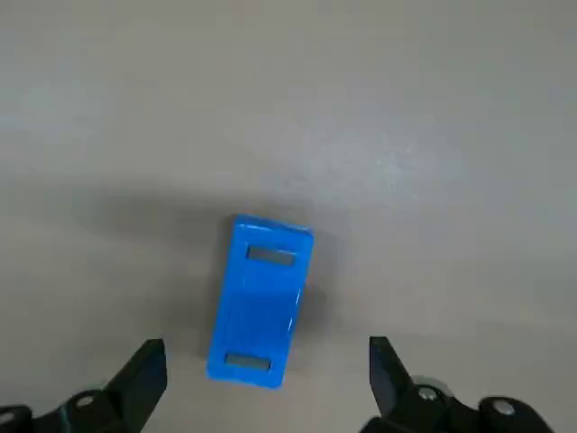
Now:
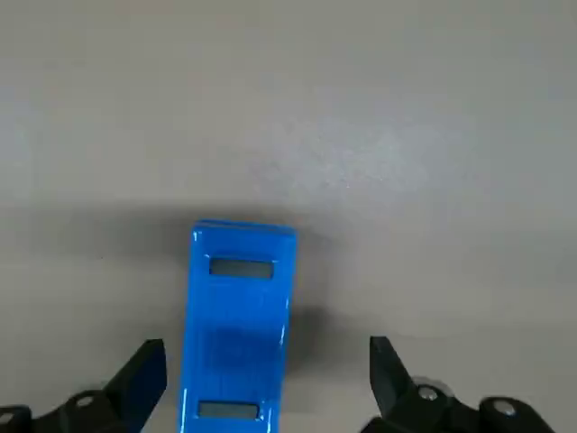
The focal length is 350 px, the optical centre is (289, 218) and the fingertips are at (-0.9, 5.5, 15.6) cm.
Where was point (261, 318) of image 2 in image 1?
[281, 296]
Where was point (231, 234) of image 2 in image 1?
[265, 230]
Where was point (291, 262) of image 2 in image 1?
[309, 256]
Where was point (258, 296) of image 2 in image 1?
[280, 279]
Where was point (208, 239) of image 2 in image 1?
[247, 232]
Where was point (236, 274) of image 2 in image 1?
[265, 260]
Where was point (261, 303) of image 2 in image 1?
[281, 285]
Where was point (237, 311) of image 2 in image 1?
[263, 289]
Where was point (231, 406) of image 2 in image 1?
[250, 358]
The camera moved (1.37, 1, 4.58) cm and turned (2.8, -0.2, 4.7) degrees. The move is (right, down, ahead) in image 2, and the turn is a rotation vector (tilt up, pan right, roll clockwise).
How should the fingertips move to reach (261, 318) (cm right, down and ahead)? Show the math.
Match in image 1: (281, 296)
Lens distortion: small
With the camera's turn undone = (281, 296) rotated by (-2.8, 0.2, -4.7) degrees = (289, 314)
Shift in x = 289 − 261 = 28 px
Pixels from centre = 289 − 289 = 0 px
Depth = (focal length × move right − pixels from centre × move ahead) ÷ shift = (350 × 1.37 − 0 × 4.58) ÷ 28 = (479.5 − 0) ÷ 28 = 479.5 ÷ 28 = 17.1 cm
Right of the camera = (x − centre x) × depth ÷ focal length = (261 − 289) × 17.1 ÷ 350 = -1.4 cm
Down from the camera = (y − centre y) × depth ÷ focal length = (318 − 218) × 17.1 ÷ 350 = 4.9 cm
From the fingertips = (right, down, depth) − fingertips = (-1.4, 4.9, 17.1) − (-0.9, 5.5, 15.6) = (-0.5, -0.6, 1.5) cm
Between the fingers? no
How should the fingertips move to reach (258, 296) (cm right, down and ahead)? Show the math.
Match in image 1: (280, 279)
Lens distortion: small
With the camera's turn undone = (280, 279) rotated by (-2.8, 0.2, -4.7) degrees = (287, 297)
Shift in x = 287 − 258 = 29 px
Pixels from centre = 287 − 289 = -2 px
Depth = (focal length × move right − pixels from centre × move ahead) ÷ shift = (350 × 1.37 − (-2) × 4.58) ÷ 29 = (479.5 − (-9.16)) ÷ 29 = 488.66 ÷ 29 = 16.9 cm
Right of the camera = (x − centre x) × depth ÷ focal length = (258 − 289) × 16.9 ÷ 350 = -1.5 cm
Down from the camera = (y − centre y) × depth ÷ focal length = (296 − 218) × 16.9 ÷ 350 = 3.8 cm
From the fingertips = (right, down, depth) − fingertips = (-1.5, 3.8, 16.9) − (-0.9, 5.5, 15.6) = (-0.6, -1.7, 1.3) cm
Between the fingers? no
